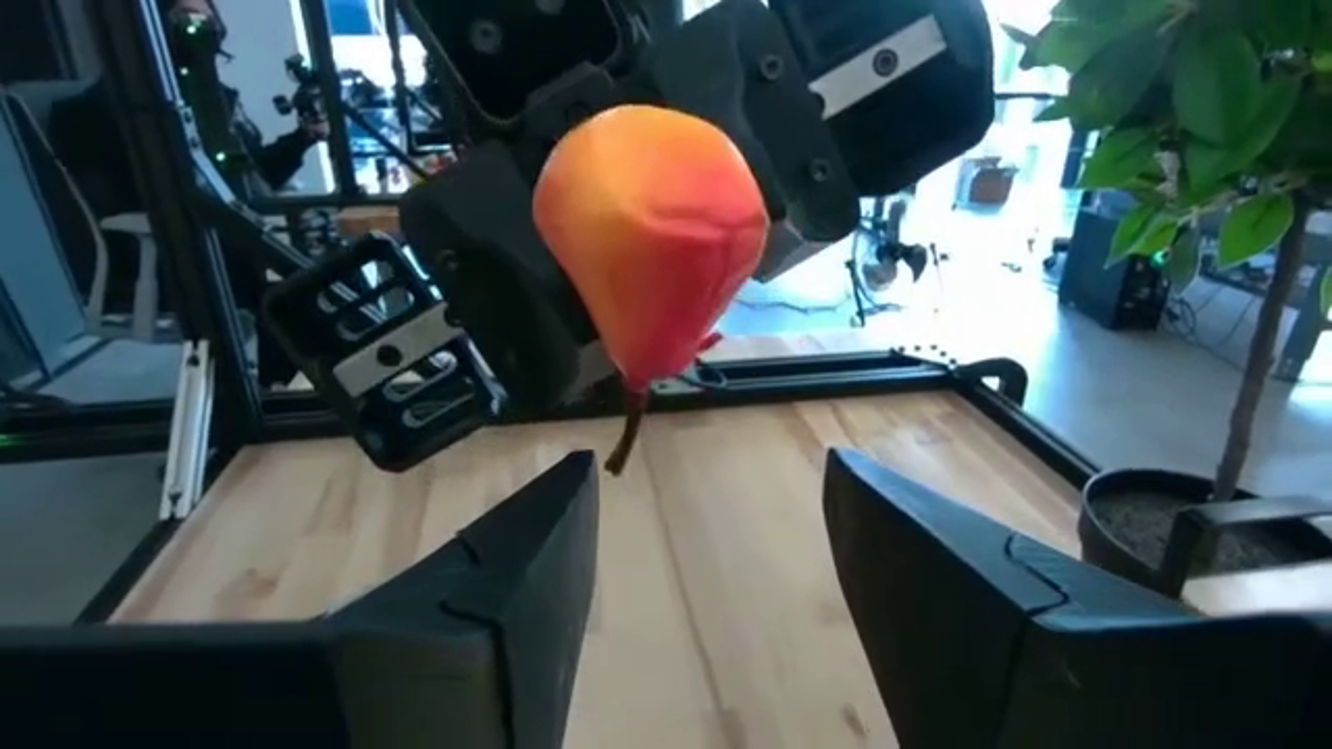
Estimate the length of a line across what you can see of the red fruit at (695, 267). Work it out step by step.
True size ≈ 2.3 cm
Endpoints: (584, 300), (762, 248)
Size in pixels = √((762 - 584)² + (300 - 248)²) = 185 px
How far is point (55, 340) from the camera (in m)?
2.824
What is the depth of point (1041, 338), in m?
3.109
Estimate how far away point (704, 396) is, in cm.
69.6
